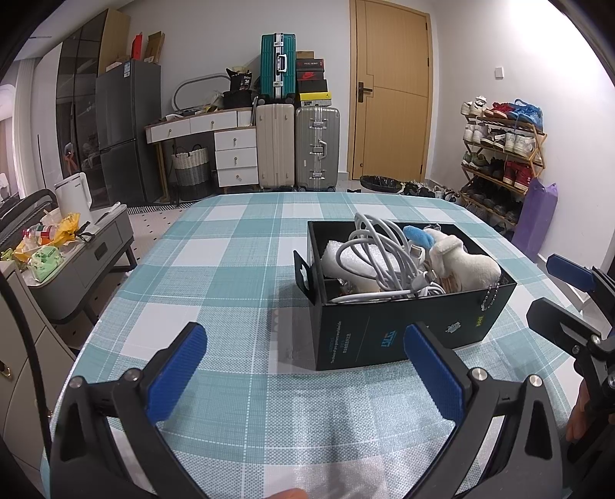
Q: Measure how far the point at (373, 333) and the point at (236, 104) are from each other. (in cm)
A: About 195.7 centimetres.
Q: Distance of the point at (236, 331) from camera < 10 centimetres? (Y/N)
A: N.
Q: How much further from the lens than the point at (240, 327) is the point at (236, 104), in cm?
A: About 132.8 centimetres.
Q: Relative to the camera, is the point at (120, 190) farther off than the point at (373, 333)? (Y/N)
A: Y.
